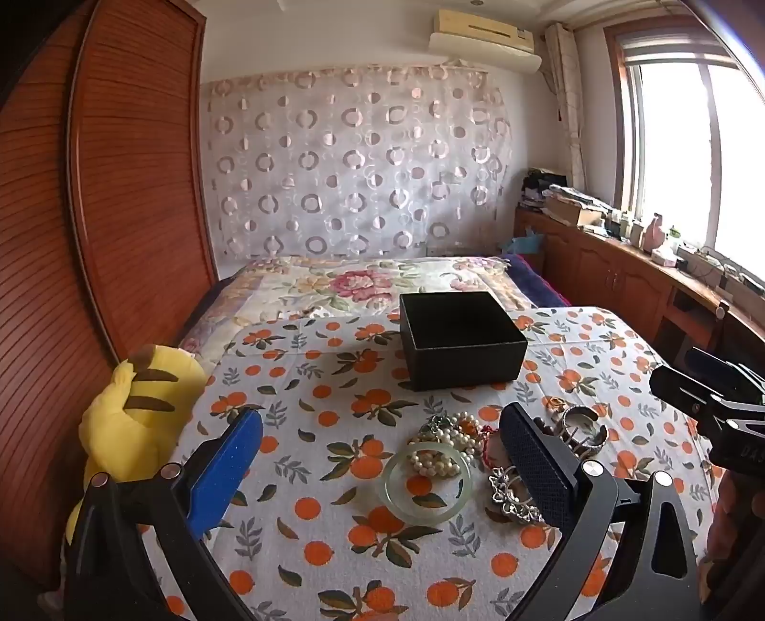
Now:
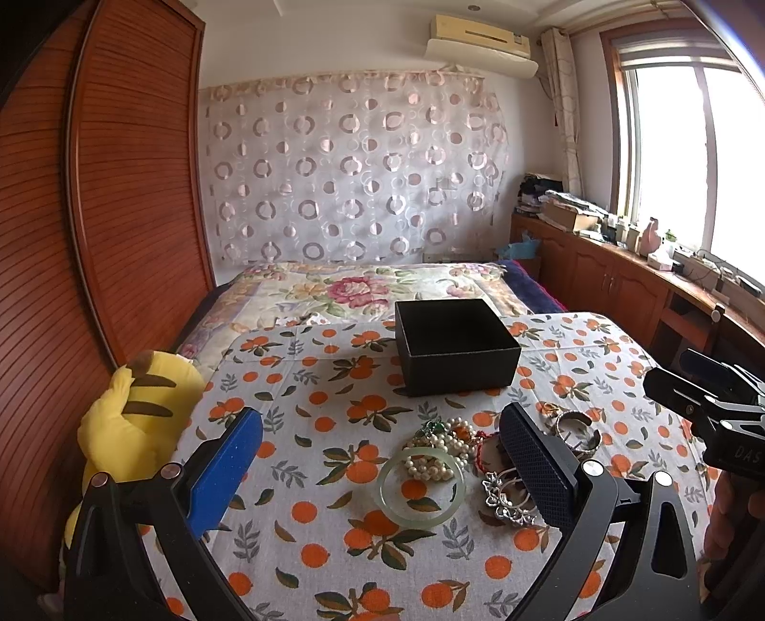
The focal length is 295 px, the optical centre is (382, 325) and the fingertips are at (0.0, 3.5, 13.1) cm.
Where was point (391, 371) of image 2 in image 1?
[395, 365]
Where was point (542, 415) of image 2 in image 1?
[548, 410]
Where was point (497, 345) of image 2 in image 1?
[502, 338]
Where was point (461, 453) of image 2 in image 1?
[467, 448]
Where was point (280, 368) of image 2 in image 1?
[283, 362]
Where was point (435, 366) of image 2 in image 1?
[440, 360]
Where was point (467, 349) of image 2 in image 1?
[473, 342]
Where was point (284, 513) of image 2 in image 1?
[287, 509]
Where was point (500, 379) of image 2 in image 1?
[506, 372]
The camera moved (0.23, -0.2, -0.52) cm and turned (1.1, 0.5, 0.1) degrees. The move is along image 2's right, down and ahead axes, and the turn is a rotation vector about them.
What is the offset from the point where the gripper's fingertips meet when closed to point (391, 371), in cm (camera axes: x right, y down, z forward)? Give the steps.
Same point in image 1: (395, 365)
Lens distortion: small
Corrected for the turn = (395, 365) rotated by (-1.1, -0.5, -0.1) degrees = (393, 371)
Shift in x = 393 - 391 = 2 px, too small to triangulate
Depth ≈ 35.7 cm
Right of the camera = (x - centre x) · depth / focal length = (391 - 382) · 35.7 / 295 = 1.1 cm
Down from the camera = (y - centre y) · depth / focal length = (371 - 325) · 35.7 / 295 = 5.6 cm
From the fingertips = (right, down, depth) - fingertips = (1.1, 5.6, 35.7) - (0.0, 3.5, 13.1) = (1.1, 2.1, 22.6) cm
If I closed now, would that point be between the fingertips? no
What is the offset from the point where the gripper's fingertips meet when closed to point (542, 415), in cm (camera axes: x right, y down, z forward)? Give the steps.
Same point in image 1: (548, 410)
Lens distortion: too large to triangulate
Depth ≈ 27.9 cm
Right of the camera ≈ 17.6 cm
Down from the camera ≈ 9.9 cm
From the fingertips = (right, down, depth) - fingertips = (17.6, 9.9, 27.9) - (0.0, 3.5, 13.1) = (17.6, 6.4, 14.8) cm
If I closed now, would that point be between the fingertips? no
